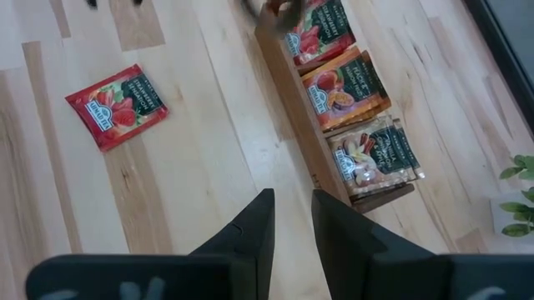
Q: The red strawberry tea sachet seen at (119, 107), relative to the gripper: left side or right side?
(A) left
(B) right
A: (A) left
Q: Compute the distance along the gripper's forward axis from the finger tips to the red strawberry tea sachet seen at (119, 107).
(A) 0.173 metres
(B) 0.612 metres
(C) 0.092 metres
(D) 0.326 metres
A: (A) 0.173 metres
